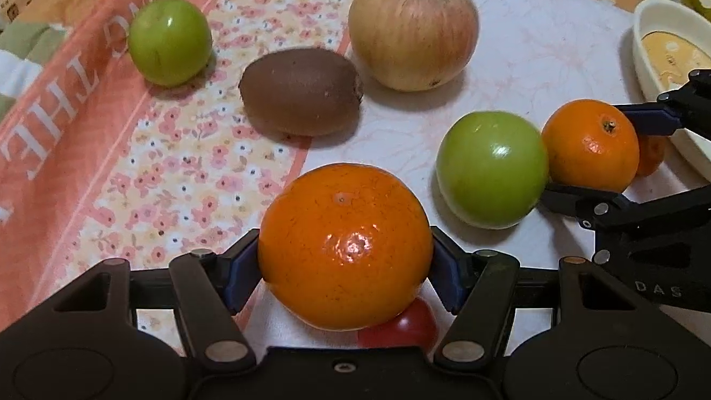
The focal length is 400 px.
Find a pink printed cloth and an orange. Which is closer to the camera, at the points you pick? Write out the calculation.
Pink printed cloth: at (102, 163), depth ≈ 20.7 cm
Orange: at (346, 236), depth ≈ 11.6 cm
Compare the depths: 11.6 < 20.7
Closer: orange
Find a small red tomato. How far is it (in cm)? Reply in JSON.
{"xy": [415, 326], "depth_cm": 14.4}
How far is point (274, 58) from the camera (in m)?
0.206
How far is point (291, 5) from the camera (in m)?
0.278
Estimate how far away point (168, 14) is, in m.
0.207
